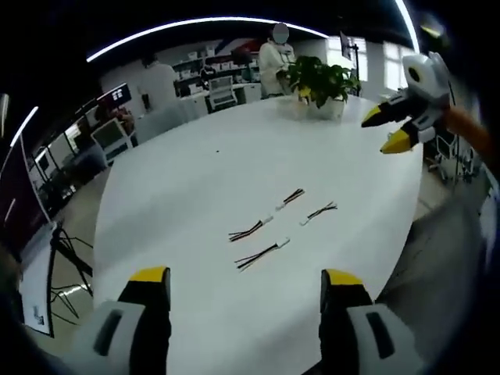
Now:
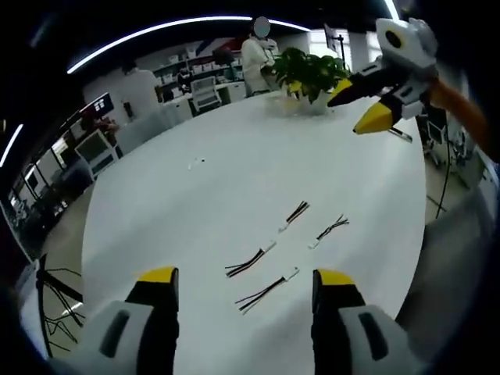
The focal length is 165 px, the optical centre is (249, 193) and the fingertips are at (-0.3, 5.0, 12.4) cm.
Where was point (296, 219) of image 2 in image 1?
[292, 201]
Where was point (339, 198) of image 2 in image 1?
[331, 189]
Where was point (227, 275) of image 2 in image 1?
[230, 239]
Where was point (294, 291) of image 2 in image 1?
[284, 256]
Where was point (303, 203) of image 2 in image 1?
[299, 190]
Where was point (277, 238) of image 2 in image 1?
[274, 214]
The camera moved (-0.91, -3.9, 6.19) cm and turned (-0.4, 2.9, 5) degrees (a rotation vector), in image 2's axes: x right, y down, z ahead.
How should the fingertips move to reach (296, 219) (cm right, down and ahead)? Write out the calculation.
Same point in image 1: (292, 201)
Lens distortion: small
With the camera's turn undone = (292, 201) rotated by (0.4, -2.9, -5) degrees = (284, 196)
Shift in y = 196 − 219 = -23 px
Pixels from centre = 196 − 193 = 3 px
Depth = (focal length × move down − pixels from centre × move ahead) ÷ shift = (165 × (-3.9) − 3 × 6.19) ÷ (-23) = (-643.5 − 18.57) ÷ (-23) = -662.07 ÷ (-23) = 28.8 cm
Right of the camera ≈ 8.6 cm
Down from the camera ≈ 4.6 cm
Offset = (right, down, depth) − fingertips = (8.6, 4.6, 28.8) − (-0.3, 5.0, 12.4) = (8.9, -0.4, 16.4) cm
Would the fingertips close on that exact spot? no
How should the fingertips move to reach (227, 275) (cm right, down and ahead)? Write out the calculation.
Same point in image 1: (230, 239)
Lens distortion: too large to triangulate
Estimated depth ≈ 22.9 cm
Right of the camera ≈ -3.3 cm
Down from the camera ≈ 12.5 cm
Offset = (right, down, depth) − fingertips = (-3.3, 12.5, 22.9) − (-0.3, 5.0, 12.4) = (-3.0, 7.5, 10.5) cm
Would the fingertips close on that exact spot? no
